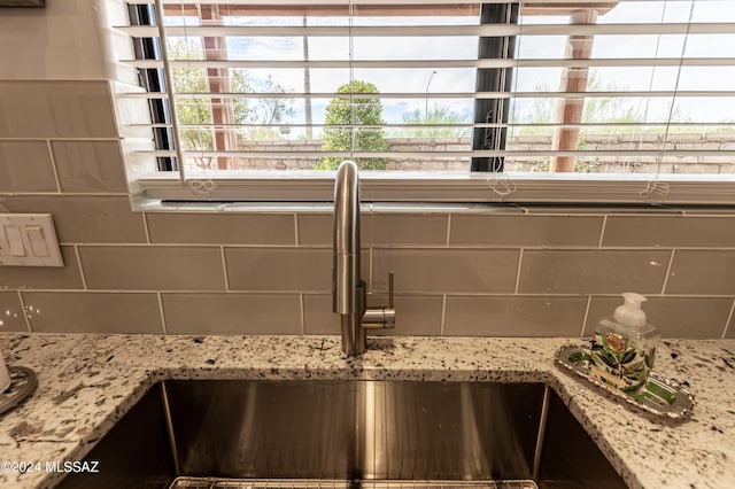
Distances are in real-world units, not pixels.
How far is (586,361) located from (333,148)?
0.65m

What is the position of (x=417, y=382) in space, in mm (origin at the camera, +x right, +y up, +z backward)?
(97, -268, -726)

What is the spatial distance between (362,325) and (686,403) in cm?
55

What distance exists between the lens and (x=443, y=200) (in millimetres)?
773

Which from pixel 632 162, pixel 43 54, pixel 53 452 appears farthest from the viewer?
pixel 632 162

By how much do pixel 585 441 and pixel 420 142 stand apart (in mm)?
608

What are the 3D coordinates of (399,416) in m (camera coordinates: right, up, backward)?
(0.06, -0.34, -0.75)

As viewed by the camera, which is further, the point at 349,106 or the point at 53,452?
the point at 349,106

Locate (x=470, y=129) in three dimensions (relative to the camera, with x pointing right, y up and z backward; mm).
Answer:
(219, 246, -800)

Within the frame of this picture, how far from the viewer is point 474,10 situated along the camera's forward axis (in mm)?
730

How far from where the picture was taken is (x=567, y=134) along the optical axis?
2.56ft

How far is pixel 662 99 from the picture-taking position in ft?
2.37

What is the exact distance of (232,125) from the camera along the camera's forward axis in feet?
2.42

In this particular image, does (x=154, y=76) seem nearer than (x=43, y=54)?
No

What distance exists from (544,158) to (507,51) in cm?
23

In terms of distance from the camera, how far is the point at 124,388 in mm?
659

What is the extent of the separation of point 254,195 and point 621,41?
30.5 inches

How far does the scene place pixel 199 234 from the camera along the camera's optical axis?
2.50 feet

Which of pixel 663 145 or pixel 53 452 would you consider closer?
pixel 53 452

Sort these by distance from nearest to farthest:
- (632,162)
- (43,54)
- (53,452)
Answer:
(53,452)
(43,54)
(632,162)

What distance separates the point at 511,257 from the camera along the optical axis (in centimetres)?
77

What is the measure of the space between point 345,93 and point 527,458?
31.7 inches

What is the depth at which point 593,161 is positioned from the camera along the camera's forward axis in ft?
2.60
